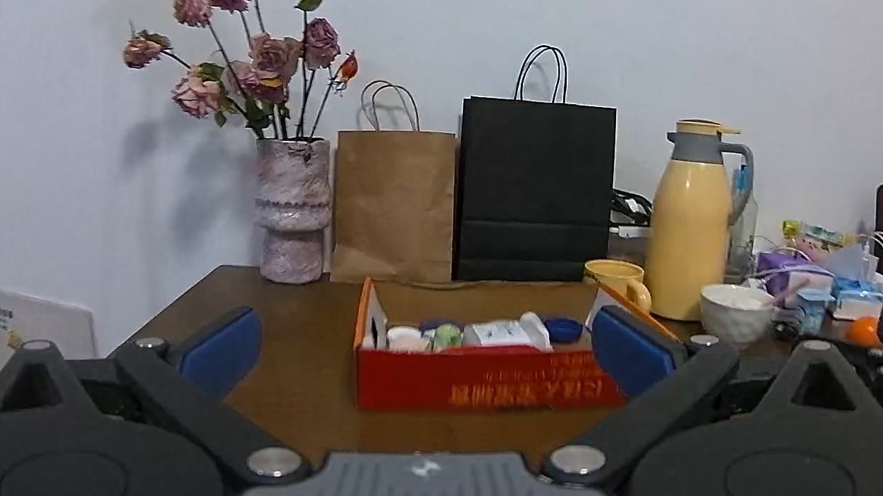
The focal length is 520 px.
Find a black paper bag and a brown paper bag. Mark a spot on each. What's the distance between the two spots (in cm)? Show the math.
Black paper bag: pixel (533, 162), depth ≈ 82.8 cm
Brown paper bag: pixel (394, 178), depth ≈ 87.3 cm
Gap in the image plane ≈ 22.8 cm
Depth gap = 87.3 − 82.8 = 4.5 cm
Distance = √(gap in the image plane² + depth gap²) = √(22.8² + 4.5²) = 23.2 cm
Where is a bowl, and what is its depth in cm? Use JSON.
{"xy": [738, 313], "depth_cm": 58.4}
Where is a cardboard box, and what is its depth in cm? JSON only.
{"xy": [487, 379], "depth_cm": 45.8}
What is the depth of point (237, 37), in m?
0.893
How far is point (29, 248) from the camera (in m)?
0.925
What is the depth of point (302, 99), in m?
0.857
